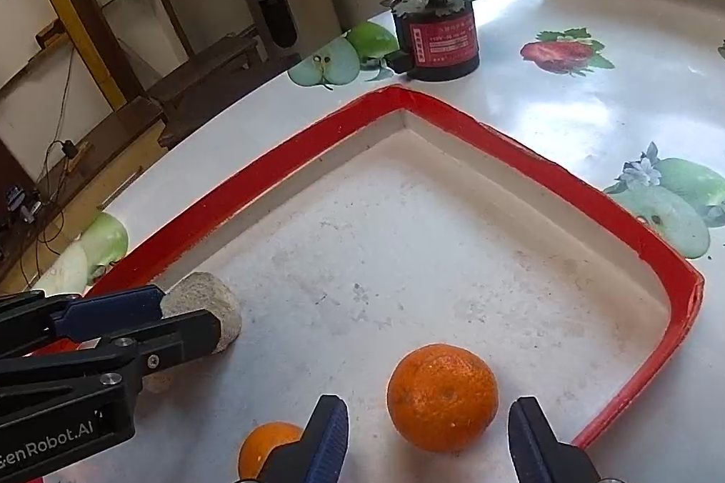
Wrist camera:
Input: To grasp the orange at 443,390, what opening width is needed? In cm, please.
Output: 3.5 cm.
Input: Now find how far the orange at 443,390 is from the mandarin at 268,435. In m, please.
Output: 0.060 m.
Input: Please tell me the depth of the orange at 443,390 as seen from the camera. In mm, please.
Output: 133 mm.
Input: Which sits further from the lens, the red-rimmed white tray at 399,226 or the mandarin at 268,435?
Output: The red-rimmed white tray.
